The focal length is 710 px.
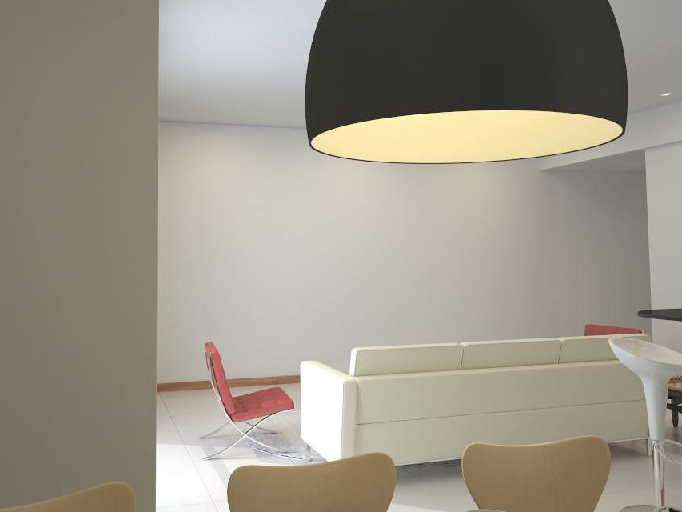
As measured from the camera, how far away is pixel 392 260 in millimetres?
9303

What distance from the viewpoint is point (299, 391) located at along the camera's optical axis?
8.26 metres

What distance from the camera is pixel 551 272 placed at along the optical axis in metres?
10.1

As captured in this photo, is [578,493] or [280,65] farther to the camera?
[280,65]

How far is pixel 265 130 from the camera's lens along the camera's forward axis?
8.76 metres

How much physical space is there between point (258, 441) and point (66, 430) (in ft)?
11.6

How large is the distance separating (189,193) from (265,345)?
2062 millimetres

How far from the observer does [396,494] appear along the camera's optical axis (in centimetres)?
461

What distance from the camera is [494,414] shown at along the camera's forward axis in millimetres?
4927

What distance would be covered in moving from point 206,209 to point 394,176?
8.26 feet

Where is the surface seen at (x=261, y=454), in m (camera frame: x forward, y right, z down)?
(5.60, -0.62, 1.53)

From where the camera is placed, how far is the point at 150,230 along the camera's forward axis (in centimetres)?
265

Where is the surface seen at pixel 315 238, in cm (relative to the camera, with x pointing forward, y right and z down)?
(895, -32, -23)

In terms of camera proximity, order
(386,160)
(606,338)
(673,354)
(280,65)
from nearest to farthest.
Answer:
(386,160)
(673,354)
(606,338)
(280,65)

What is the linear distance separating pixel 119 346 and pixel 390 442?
8.32 feet

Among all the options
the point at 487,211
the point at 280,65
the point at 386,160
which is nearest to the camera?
the point at 386,160

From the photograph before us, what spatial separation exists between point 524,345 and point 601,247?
599cm

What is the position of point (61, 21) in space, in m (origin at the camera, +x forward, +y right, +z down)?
(2.55, -1.03, -0.86)

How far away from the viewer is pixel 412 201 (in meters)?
9.41

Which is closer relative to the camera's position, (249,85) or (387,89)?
(387,89)

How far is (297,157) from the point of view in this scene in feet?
29.2

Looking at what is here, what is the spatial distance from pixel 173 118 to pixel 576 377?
542 centimetres

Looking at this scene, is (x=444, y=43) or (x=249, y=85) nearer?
(x=444, y=43)
